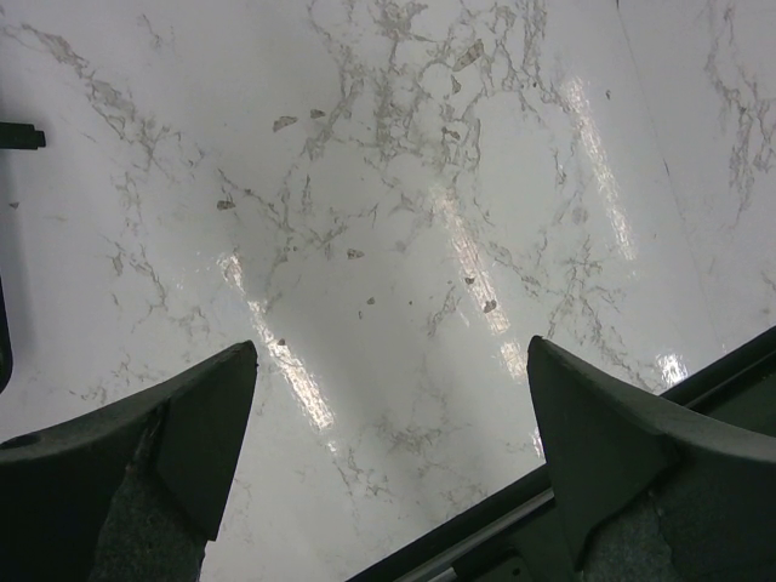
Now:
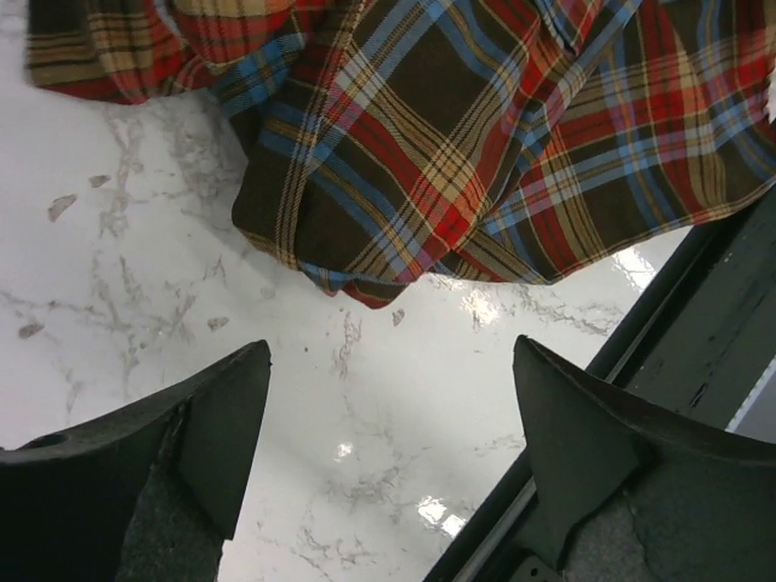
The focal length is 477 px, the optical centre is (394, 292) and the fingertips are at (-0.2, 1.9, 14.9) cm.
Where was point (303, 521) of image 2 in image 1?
[351, 441]
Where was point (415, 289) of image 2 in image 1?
[511, 289]
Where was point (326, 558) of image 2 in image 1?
[356, 480]
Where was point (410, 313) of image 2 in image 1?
[500, 307]
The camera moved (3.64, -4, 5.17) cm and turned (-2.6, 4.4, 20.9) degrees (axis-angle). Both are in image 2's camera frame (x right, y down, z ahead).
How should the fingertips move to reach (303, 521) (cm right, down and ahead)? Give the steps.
In image 1: (351, 441)
Lens distortion: small
With the camera's turn undone = (351, 441) rotated by (2.6, -4.4, -20.9) degrees = (367, 431)
Disparity in y = 431 − 521 = -90 px
Pixels from centre = 431 − 292 = 139 px
Depth = (focal length × move down − pixels from centre × move ahead) ÷ disparity = (477 × (-4) − 139 × 5.17) ÷ (-90) = (-1908 − 718.63) ÷ (-90) = -2626.63 ÷ (-90) = 29.2 cm
Right of the camera ≈ -5.6 cm
Down from the camera ≈ 14.2 cm
From the fingertips = (right, down, depth) − fingertips = (-5.6, 14.2, 29.2) − (-0.2, 1.9, 14.9) = (-5.4, 12.3, 14.3) cm
Between the fingers? no
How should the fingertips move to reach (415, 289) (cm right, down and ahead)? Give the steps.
In image 1: (511, 289)
Lens distortion: small
With the camera's turn undone = (511, 289) rotated by (2.6, -4.4, -20.9) degrees = (461, 233)
Disparity in y = 233 − 289 = -56 px
Pixels from centre = 233 − 292 = -59 px
Depth = (focal length × move down − pixels from centre × move ahead) ÷ disparity = (477 × (-4) − (-59) × 5.17) ÷ (-56) = (-1908 − (-305.03)) ÷ (-56) = -1602.97 ÷ (-56) = 28.6 cm
Right of the camera = (x − centre x) × depth ÷ focal length = (415 − 394) × 28.6 ÷ 477 = 1.3 cm
Down from the camera = (y − centre y) × depth ÷ focal length = (289 − 292) × 28.6 ÷ 477 = -0.2 cm
From the fingertips = (right, down, depth) − fingertips = (1.3, -0.2, 28.6) − (-0.2, 1.9, 14.9) = (1.5, -2.1, 13.7) cm
Between the fingers? no
